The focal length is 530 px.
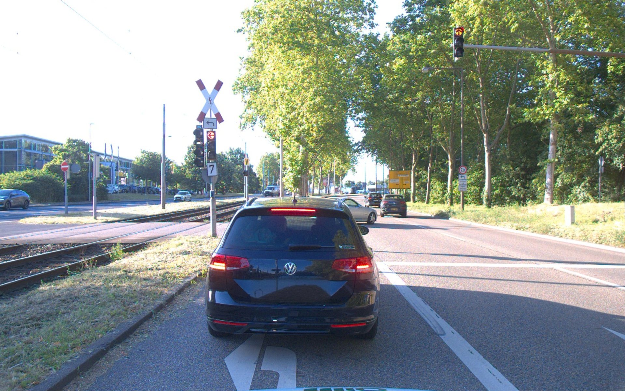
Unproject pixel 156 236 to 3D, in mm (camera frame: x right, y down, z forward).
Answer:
(-5325, 1396, 17323)

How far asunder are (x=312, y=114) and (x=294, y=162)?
7.68 metres

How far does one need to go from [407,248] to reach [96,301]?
393 inches

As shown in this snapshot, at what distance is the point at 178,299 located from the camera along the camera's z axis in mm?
7327

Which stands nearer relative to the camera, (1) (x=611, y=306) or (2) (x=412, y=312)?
(2) (x=412, y=312)

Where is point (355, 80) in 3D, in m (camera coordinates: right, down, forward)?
(2.56, -7.22, 35.68)

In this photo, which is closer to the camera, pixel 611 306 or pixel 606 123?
pixel 611 306

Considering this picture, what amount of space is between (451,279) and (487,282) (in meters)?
0.63

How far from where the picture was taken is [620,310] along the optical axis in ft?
23.5

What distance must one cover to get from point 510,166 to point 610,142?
22.5m

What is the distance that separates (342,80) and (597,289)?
92.1ft

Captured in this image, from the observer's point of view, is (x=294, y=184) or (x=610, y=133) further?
(x=294, y=184)

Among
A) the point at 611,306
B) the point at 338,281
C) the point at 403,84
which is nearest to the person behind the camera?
the point at 338,281

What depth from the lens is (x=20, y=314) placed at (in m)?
6.04

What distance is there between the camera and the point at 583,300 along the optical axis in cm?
782

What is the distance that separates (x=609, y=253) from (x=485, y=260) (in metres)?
4.54

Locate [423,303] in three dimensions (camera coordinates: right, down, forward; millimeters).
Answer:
(1486, 1491, 7378)

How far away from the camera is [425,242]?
16.8m

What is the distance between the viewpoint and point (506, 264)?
38.3ft

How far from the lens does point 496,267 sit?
439 inches

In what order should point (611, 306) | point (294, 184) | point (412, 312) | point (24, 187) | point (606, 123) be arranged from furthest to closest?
point (24, 187) > point (294, 184) > point (606, 123) > point (611, 306) > point (412, 312)

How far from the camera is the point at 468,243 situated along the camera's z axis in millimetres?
16692

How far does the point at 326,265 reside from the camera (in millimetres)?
4688
